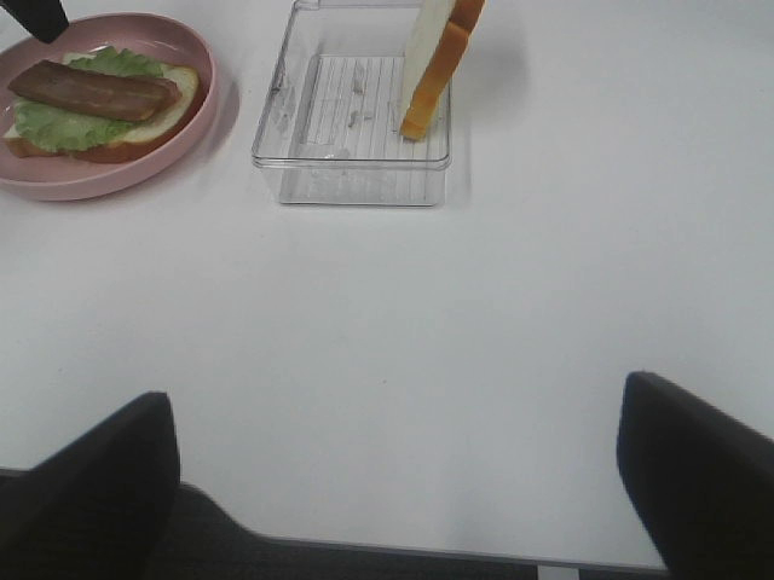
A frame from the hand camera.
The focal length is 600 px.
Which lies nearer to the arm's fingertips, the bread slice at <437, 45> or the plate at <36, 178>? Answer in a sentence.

Comparing distances from the fingertips to the bread slice at <437, 45> and to the plate, the shorter one belongs to the bread slice.

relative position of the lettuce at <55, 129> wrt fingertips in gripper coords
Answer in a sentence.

The fingertips will meet the lettuce at <55, 129> after a gripper-frame move of 234 mm left, 8 mm up and 355 mm forward.

